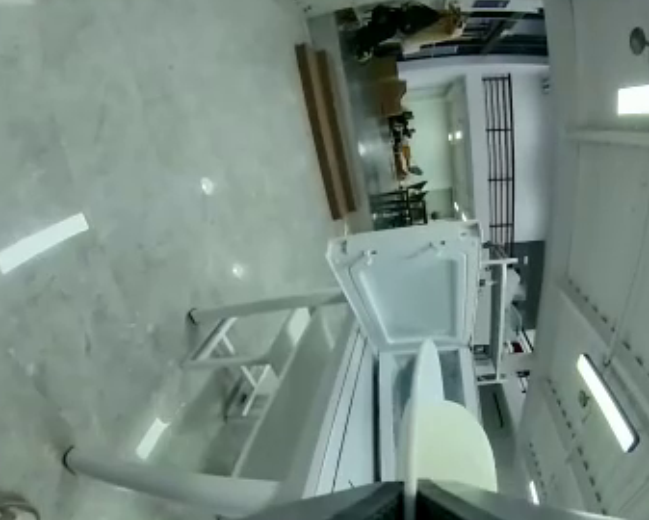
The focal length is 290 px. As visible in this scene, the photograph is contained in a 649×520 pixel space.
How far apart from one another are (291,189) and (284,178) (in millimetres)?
131

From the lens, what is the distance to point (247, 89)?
1895mm

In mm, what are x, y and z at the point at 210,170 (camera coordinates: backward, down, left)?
(-1504, -450, 563)

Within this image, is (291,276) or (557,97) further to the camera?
(557,97)

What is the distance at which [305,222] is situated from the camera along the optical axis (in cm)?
255.8

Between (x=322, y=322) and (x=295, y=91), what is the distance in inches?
95.30

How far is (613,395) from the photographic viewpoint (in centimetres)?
153.9

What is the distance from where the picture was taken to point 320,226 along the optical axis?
2.890 metres

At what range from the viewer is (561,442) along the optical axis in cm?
268.8

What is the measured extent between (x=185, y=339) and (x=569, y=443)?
4.545 m

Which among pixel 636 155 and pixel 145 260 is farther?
pixel 636 155

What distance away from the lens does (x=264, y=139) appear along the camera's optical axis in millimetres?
2065

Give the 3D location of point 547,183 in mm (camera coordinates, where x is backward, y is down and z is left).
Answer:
(-4124, -1529, -3620)

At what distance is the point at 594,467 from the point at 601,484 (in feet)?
0.840

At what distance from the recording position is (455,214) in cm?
480.6

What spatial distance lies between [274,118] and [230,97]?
1.772ft

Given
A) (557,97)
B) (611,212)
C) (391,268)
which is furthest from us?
(557,97)

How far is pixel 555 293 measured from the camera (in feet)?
10.624

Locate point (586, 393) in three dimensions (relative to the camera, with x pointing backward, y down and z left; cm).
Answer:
(-200.3, 126.8, -268.5)

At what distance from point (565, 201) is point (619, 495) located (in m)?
3.570

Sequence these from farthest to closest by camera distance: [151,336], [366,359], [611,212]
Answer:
1. [611,212]
2. [151,336]
3. [366,359]

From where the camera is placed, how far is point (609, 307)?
6.907 feet

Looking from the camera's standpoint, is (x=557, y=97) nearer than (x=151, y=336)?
No
